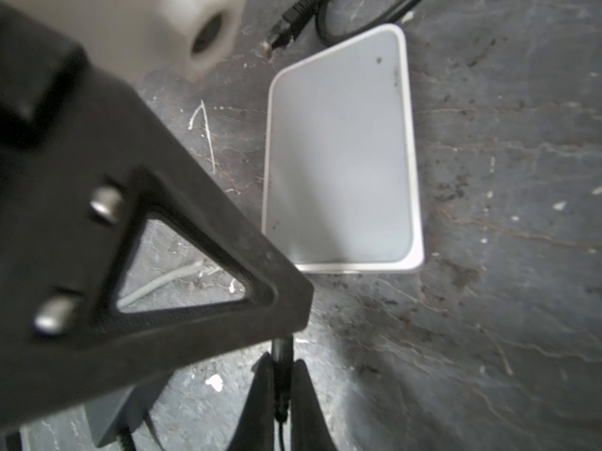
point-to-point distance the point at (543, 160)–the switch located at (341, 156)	7.4 cm
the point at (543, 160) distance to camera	10.0 cm
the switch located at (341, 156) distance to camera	11.2 cm
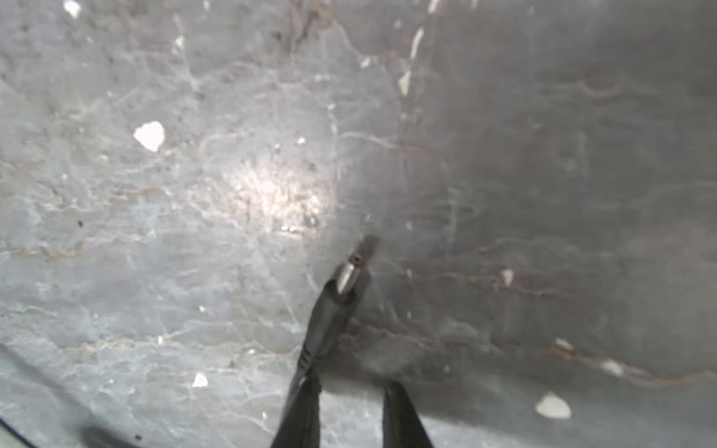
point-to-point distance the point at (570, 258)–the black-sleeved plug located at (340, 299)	5.0 cm
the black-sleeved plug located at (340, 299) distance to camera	8.8 cm
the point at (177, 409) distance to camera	12.3 cm
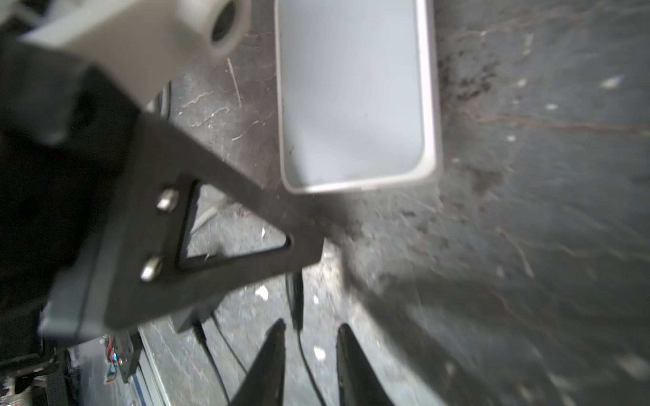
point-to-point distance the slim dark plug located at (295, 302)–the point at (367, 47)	12.6 cm
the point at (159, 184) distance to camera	7.1 cm
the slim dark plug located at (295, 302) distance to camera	13.6 cm
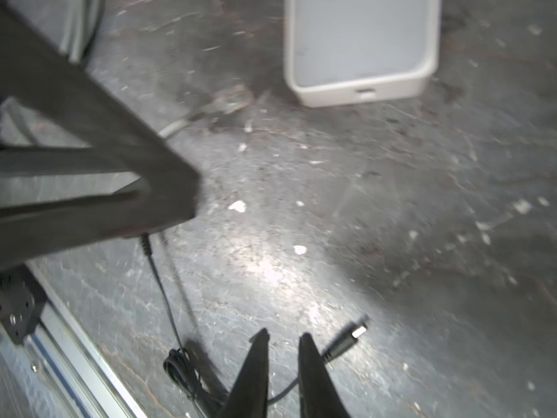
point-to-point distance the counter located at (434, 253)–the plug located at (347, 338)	6.8 cm
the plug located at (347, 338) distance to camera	14.0 cm
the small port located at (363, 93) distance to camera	12.2 cm
